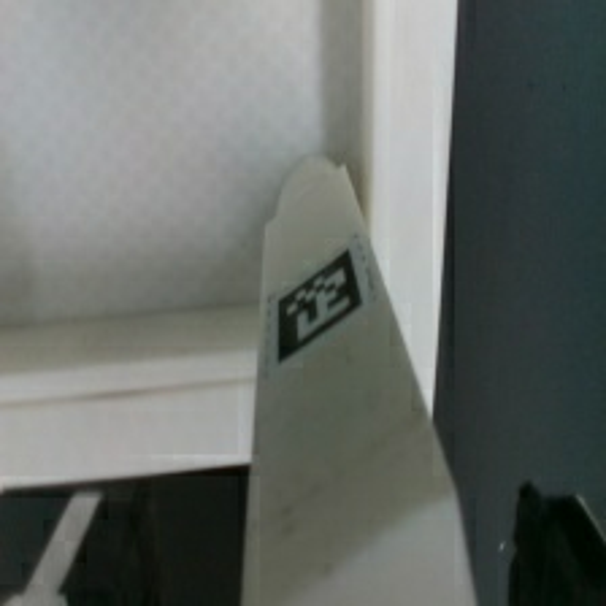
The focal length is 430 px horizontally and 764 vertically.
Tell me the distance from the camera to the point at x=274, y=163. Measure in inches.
6.9in.
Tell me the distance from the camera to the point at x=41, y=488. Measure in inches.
8.0in.
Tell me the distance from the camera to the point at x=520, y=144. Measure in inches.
7.2in.
